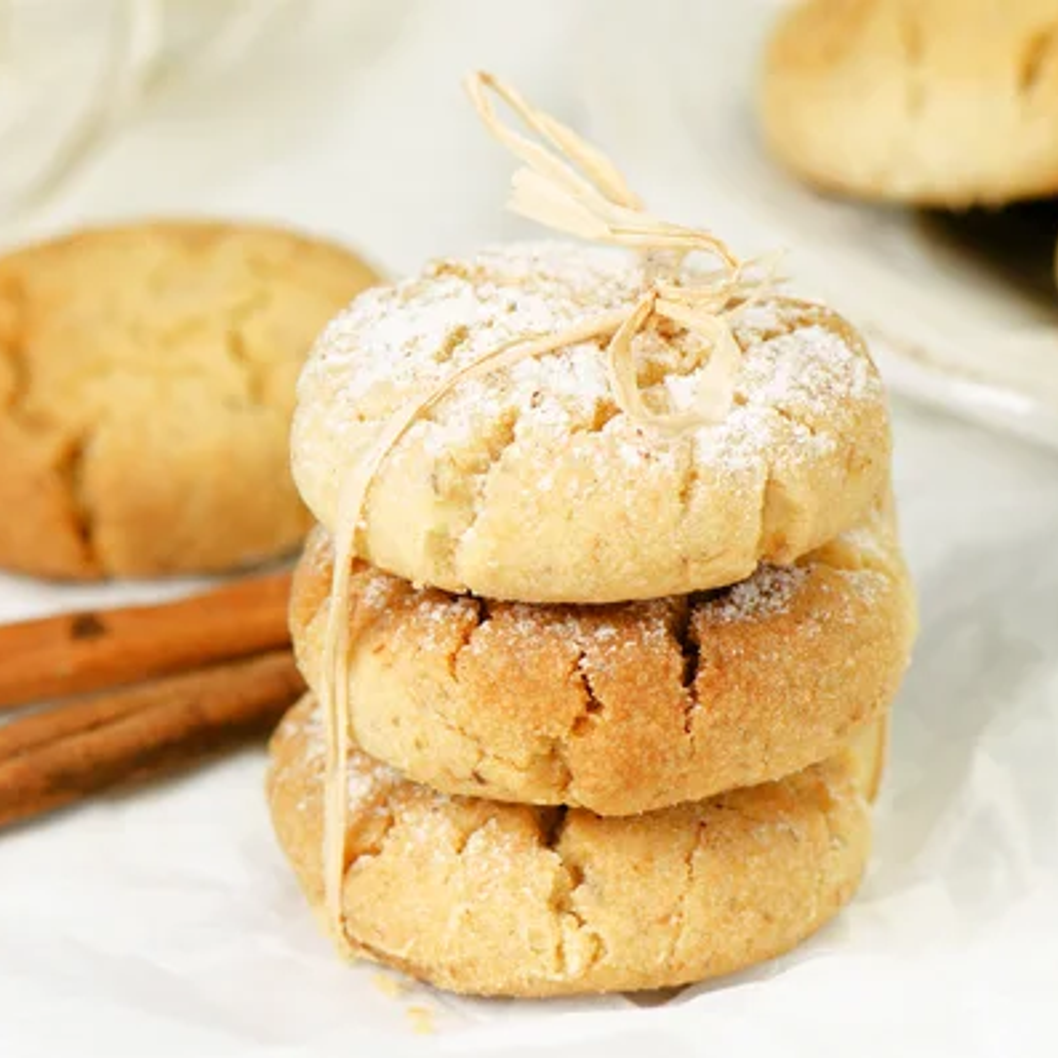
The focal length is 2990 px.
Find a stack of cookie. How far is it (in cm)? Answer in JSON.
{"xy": [590, 632], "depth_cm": 24.3}
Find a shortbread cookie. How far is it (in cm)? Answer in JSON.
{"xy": [616, 680], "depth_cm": 24.0}
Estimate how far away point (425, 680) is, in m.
0.24
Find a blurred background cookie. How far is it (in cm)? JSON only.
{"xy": [115, 398], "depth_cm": 33.5}
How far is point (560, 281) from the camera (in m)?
0.26
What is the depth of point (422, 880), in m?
0.25
